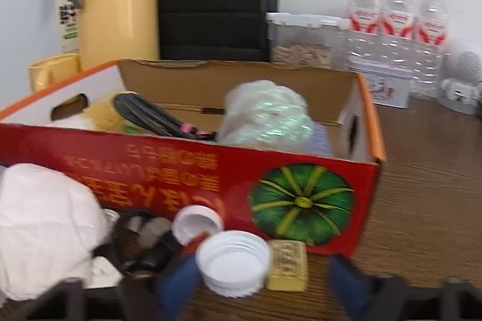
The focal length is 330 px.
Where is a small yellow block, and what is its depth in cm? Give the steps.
Pixel: (288, 265)
Edges: (270, 265), (308, 267)
Size in the image = √((308 - 270)² + (267 - 265)²) = 38 px
Physical size ≈ 2.1 cm
Distance from the camera = focal length × physical size / size in the image = 330 × 2.1 / 38 = 18.2 cm
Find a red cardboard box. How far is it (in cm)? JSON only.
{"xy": [159, 156], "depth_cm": 18.3}
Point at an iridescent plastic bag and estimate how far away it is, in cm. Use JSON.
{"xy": [268, 116], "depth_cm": 19.2}
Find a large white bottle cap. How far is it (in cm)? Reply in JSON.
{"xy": [233, 262], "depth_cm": 17.4}
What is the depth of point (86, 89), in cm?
34.4
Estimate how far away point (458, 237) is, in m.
0.216
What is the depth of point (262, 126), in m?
0.191
